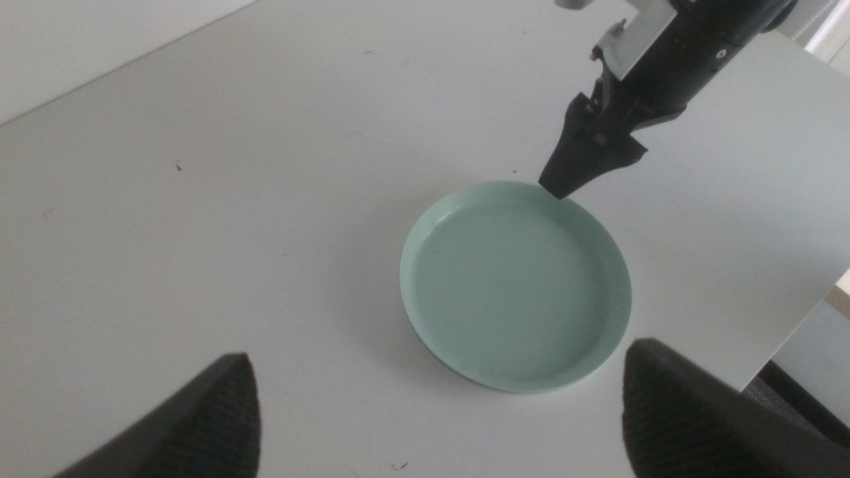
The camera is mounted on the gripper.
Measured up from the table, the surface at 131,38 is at 0.04 metres.
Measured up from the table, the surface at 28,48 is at 0.08 metres.
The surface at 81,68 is 0.04 metres above the table.
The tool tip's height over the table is 0.34 metres.
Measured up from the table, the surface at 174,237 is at 0.00 metres.
